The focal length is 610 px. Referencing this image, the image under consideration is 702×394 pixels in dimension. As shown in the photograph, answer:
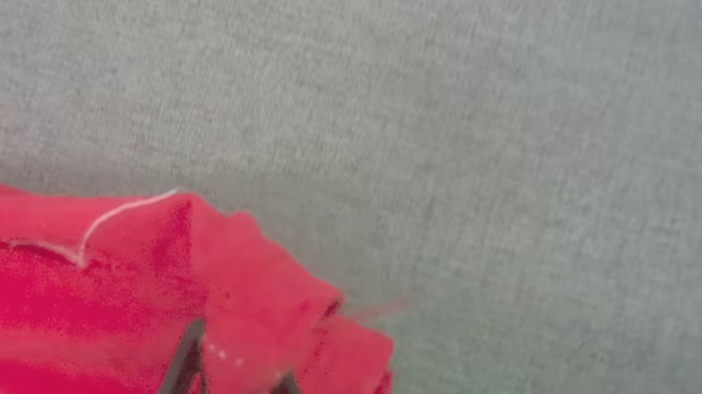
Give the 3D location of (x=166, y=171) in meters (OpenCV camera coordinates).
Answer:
(-0.056, -0.008, 0.180)

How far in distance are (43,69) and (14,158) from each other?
0.031 metres

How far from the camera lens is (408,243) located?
186mm

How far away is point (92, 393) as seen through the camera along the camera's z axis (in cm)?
15.0

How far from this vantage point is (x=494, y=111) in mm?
203

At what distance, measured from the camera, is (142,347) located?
15.0 centimetres

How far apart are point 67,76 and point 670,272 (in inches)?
7.53

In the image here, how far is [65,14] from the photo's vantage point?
190 mm

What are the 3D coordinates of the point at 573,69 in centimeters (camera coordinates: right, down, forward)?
(6.8, -4.0, 21.2)

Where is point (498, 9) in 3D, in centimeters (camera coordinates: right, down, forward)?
(4.6, -6.1, 21.5)

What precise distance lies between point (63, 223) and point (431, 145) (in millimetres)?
112

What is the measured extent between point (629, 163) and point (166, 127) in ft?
0.463

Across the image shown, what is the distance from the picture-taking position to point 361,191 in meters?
0.188

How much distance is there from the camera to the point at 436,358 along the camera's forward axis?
0.179 m

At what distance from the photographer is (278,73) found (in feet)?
0.640

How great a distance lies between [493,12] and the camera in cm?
21.4

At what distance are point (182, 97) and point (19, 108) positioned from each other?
0.053 metres

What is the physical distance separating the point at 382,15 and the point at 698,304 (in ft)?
0.414
